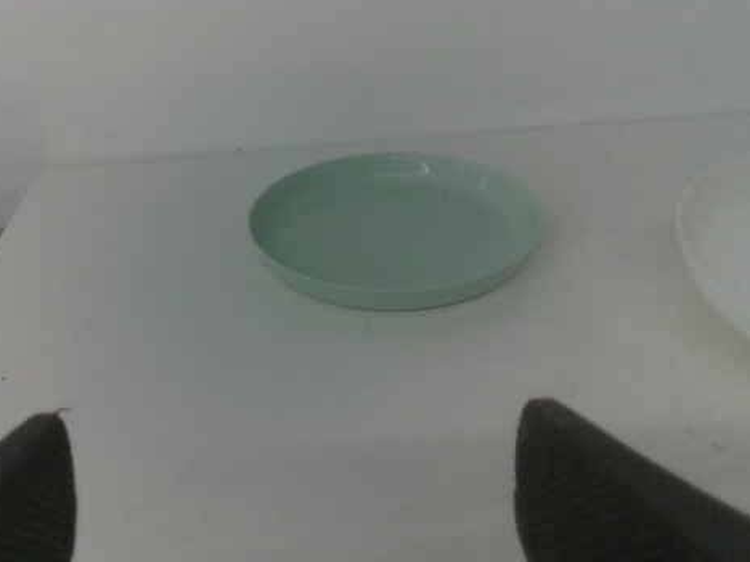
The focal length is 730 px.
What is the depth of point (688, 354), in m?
0.354
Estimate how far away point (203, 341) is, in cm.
39.7
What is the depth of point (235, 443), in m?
0.329
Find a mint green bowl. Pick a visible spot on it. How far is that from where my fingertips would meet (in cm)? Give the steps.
Where the fingertips would meet: at (302, 451), depth ≈ 11.9 cm
Mint green bowl: at (391, 232), depth ≈ 48.0 cm
Forward = object depth - fingertip depth = 48.0 - 11.9 = 36.1 cm
Right of the fingertips ≈ 7.0 cm
Down from the fingertips ≈ -5.8 cm
Distance = √(forward² + right² + down²) = √(36.1² + 7.0² + (-5.8)²) = 37.2 cm
